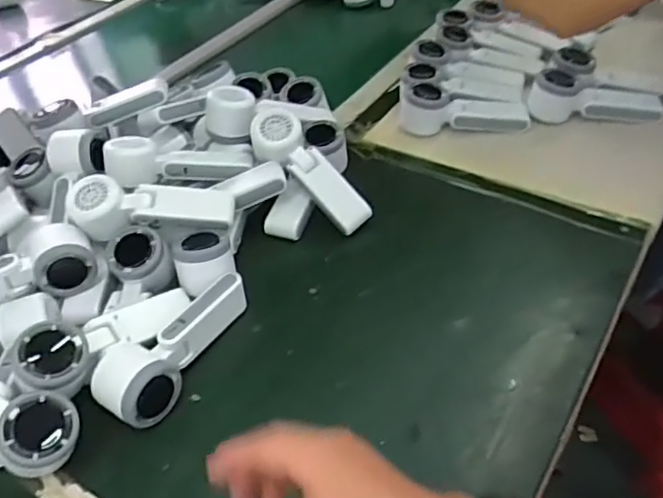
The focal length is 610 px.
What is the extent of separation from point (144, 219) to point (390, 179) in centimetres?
31.4

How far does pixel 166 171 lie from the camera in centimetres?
68.4

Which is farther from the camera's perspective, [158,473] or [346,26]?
[346,26]

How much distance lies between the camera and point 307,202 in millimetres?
684

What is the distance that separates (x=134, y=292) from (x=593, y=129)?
59.3 cm

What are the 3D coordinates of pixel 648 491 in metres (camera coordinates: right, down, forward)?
(0.647, 0.493, 1.237)

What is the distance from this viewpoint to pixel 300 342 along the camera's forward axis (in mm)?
571

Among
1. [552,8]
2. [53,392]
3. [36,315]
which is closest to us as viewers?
[53,392]

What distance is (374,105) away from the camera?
33.56 inches

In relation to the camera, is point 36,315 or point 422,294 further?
point 422,294

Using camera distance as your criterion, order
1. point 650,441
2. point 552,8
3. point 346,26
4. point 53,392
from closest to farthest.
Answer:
point 53,392 < point 552,8 < point 650,441 < point 346,26

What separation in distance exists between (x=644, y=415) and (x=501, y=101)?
0.625 meters

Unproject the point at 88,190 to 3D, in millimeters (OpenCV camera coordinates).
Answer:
(-246, -59, 616)

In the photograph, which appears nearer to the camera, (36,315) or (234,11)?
(36,315)

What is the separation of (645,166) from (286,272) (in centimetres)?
45.6

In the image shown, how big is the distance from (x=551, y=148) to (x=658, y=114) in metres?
0.137

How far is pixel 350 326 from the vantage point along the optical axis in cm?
58.0

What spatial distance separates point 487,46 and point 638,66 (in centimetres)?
21.9

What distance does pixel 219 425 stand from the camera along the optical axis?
515mm

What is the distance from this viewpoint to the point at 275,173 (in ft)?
2.220

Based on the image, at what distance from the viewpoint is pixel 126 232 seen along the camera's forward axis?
0.617m

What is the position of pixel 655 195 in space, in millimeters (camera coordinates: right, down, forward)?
(370, -60, 692)

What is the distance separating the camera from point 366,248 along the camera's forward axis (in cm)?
66.9
